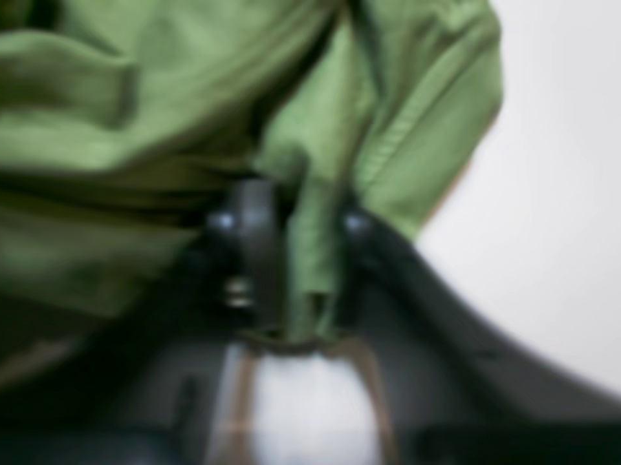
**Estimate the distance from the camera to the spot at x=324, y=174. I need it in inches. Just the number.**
3.7

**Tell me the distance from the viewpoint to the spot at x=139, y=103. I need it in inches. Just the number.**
3.7

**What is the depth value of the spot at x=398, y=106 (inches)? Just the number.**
3.9

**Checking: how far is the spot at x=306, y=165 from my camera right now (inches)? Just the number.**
3.7

